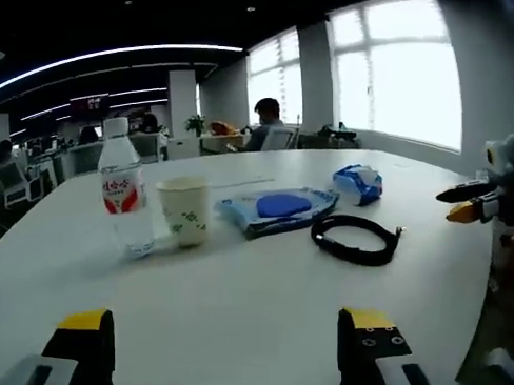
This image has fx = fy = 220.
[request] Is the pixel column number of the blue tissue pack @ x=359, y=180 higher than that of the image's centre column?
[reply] yes
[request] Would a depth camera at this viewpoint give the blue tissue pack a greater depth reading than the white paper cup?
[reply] yes
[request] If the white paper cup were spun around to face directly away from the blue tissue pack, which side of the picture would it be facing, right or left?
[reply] left
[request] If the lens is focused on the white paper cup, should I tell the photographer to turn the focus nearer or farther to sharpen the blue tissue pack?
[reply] farther
